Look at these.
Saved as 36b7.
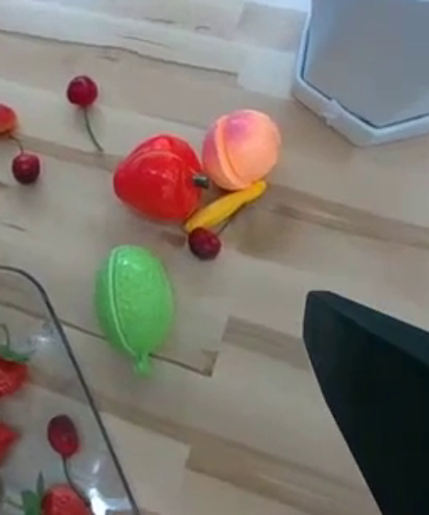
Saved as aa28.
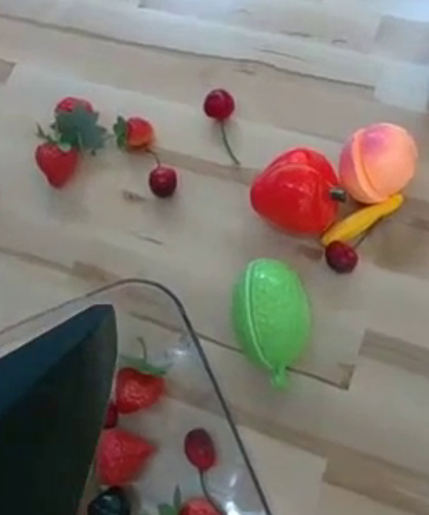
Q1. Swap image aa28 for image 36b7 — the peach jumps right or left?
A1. Left

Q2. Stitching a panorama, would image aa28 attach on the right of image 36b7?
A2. No

